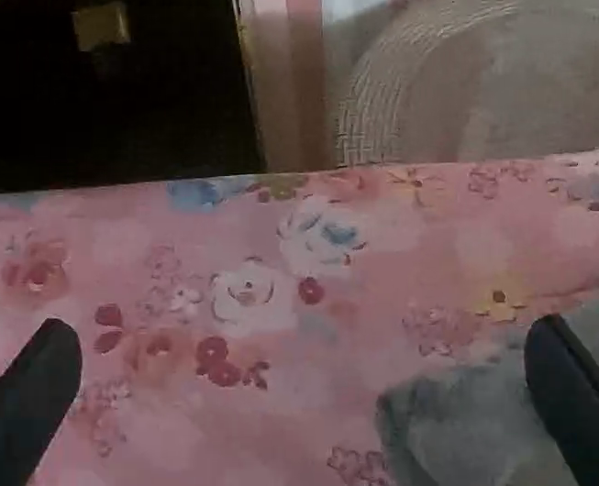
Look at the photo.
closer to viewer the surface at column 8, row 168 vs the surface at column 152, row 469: the surface at column 152, row 469
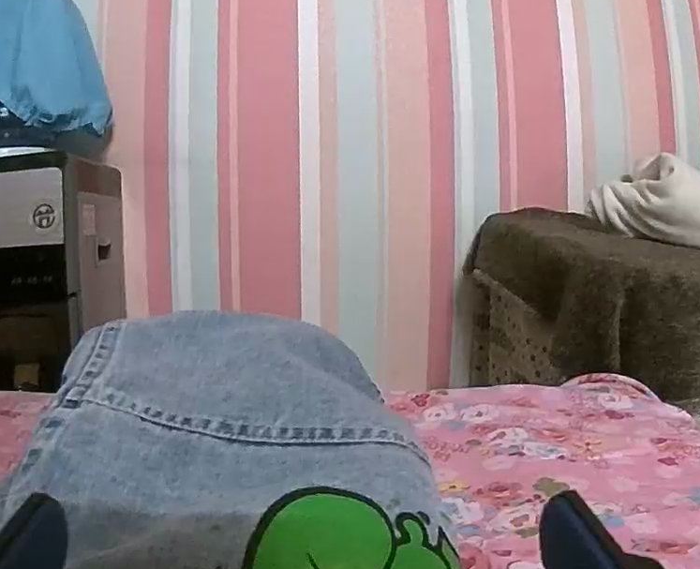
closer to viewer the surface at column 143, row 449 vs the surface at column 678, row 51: the surface at column 143, row 449
